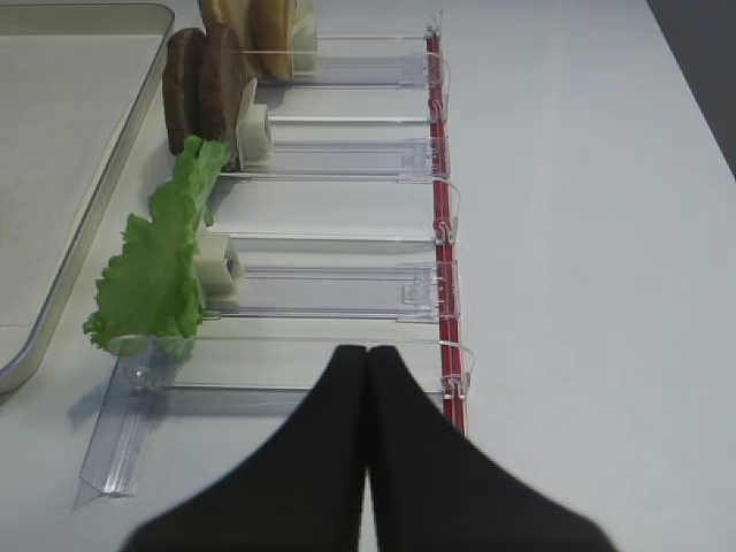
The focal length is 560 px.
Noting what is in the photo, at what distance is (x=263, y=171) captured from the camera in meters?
0.397

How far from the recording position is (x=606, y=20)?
502mm

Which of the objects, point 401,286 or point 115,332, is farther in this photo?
point 401,286

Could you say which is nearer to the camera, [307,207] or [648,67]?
[307,207]

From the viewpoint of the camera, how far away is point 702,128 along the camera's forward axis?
419mm

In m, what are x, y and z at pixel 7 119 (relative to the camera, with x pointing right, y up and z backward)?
(-0.272, 0.105, -0.424)

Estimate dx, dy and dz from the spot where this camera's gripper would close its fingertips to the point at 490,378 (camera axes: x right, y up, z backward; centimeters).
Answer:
(6.4, -3.1, -18.1)

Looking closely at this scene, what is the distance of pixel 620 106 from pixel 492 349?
0.787ft

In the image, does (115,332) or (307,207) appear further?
(307,207)

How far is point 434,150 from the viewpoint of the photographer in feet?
1.332

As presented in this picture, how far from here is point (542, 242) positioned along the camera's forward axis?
0.354 m

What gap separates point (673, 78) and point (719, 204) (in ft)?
0.443

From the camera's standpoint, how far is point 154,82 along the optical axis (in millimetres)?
450

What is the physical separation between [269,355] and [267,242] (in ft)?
0.266

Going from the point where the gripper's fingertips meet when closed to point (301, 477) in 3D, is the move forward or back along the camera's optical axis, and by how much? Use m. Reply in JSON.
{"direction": "back", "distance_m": 0.052}

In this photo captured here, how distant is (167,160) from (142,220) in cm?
14.7

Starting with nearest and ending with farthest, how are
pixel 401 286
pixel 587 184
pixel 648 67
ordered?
pixel 401 286 < pixel 587 184 < pixel 648 67

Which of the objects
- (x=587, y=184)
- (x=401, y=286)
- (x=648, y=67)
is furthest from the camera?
(x=648, y=67)

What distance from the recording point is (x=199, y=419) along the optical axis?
29.3 centimetres

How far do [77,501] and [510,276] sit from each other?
25.6cm

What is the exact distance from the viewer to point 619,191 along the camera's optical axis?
37.9cm

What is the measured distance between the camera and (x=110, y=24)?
1.616 ft

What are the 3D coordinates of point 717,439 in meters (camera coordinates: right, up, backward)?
(0.171, -0.090, -0.279)

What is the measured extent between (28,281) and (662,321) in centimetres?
37.0

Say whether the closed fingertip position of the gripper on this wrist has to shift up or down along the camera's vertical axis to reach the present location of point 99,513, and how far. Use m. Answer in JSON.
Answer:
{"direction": "down", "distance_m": 0.086}

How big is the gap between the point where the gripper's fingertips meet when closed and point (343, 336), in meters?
0.197

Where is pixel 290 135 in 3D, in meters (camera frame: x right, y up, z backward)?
(-0.061, 0.093, -0.422)
